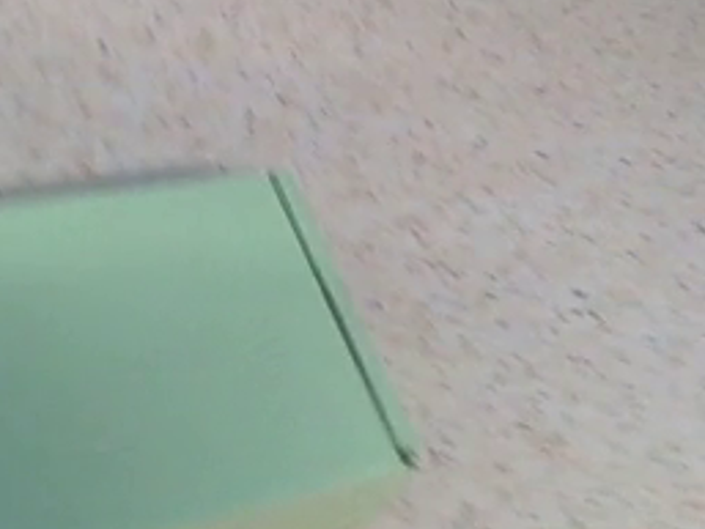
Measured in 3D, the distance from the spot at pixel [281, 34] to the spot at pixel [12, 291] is 202mm.
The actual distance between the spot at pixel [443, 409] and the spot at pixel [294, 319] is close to 75mm.
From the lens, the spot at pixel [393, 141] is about 422mm away.
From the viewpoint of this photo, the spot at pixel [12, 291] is 277mm away.
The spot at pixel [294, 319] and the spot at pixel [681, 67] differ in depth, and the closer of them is the spot at pixel [294, 319].
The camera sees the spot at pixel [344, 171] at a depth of 404mm.
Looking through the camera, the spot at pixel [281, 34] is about 440mm away.
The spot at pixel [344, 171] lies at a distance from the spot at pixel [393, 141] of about 30mm.
